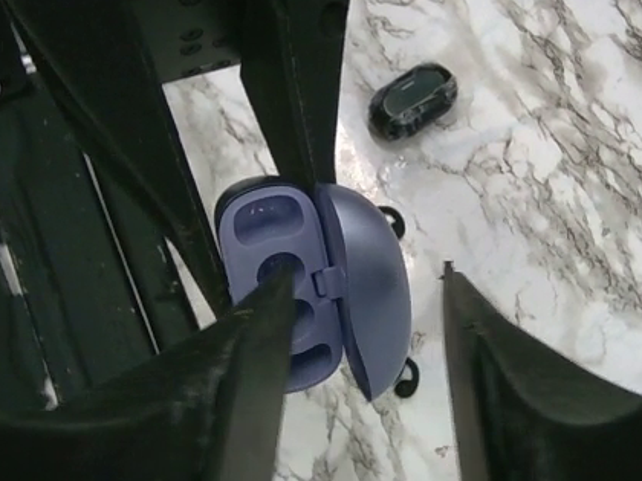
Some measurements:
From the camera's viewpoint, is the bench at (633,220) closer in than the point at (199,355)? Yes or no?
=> No.
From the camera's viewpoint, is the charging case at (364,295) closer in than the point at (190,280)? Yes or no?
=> Yes.
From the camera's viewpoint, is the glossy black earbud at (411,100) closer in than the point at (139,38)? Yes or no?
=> No.
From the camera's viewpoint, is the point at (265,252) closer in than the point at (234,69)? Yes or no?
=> Yes.
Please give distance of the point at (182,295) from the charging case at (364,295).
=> I get 27.4 centimetres.
